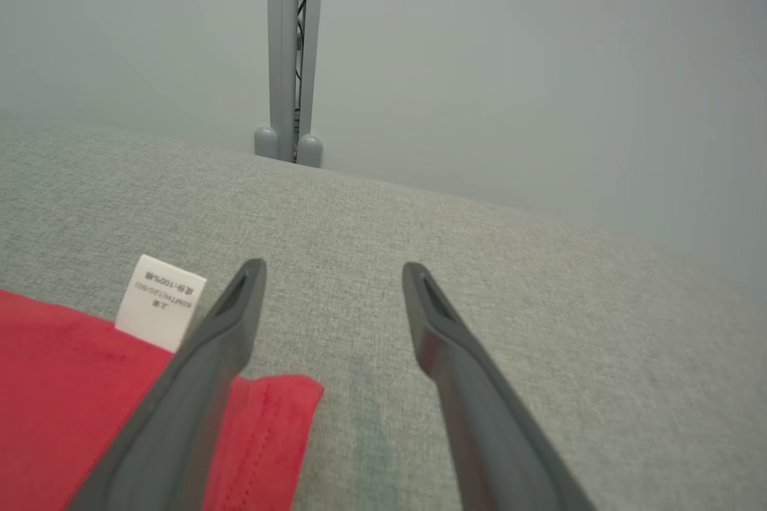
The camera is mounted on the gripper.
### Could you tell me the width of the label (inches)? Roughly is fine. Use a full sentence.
The real-world width of the label is close to 1 inch.

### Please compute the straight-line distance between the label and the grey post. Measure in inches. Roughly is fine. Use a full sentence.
The Euclidean distance from the label to the grey post measures 18 inches.

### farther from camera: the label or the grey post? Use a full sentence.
Between the label and the grey post, the greater distance from the camera belongs to the grey post.

